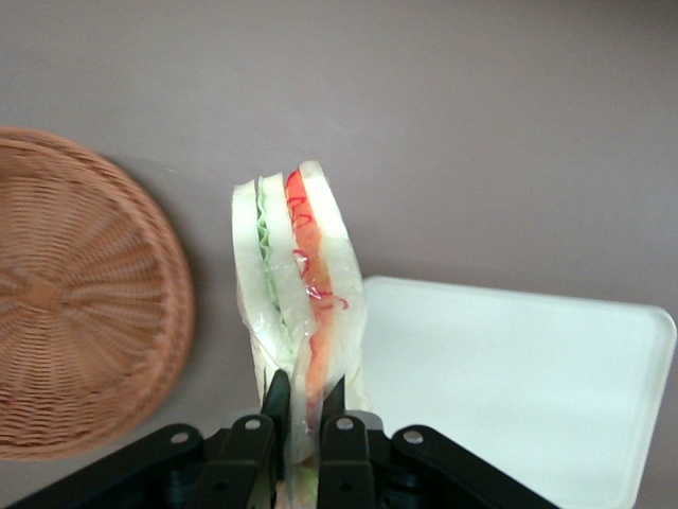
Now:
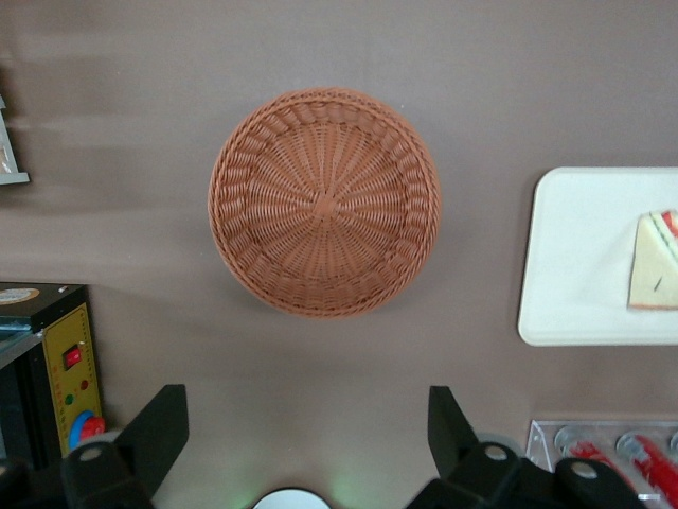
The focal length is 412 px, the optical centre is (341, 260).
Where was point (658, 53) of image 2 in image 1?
[495, 149]
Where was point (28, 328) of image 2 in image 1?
out of view
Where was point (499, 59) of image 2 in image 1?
[298, 128]
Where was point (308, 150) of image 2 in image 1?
[21, 213]
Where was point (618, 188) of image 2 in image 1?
[451, 307]
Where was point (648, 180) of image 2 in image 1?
[489, 301]
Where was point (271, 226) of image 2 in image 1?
out of view
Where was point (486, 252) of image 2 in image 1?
hidden
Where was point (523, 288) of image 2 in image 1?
hidden
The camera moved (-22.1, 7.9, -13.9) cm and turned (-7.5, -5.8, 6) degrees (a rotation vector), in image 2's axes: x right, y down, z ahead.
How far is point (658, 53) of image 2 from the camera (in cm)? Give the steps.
In image 1: (495, 149)
Lens distortion: small
Without the rotation = (495, 149) rotated by (7.5, 5.8, -6) degrees = (537, 63)
Disparity in x = 537 - 658 = -121 px
Pixels from centre = 537 - 341 = 196 px
Depth = (focal length * move right - pixels from centre * move ahead) / disparity = (412 * (-22.1) - 196 * (-13.9)) / (-121) = (-9105.2 - (-2724.4)) / (-121) = -6380.8 / (-121) = 52.7 cm
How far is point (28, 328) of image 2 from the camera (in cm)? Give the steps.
In image 1: out of view, so can't triangulate
Depth ≈ 48.9 cm
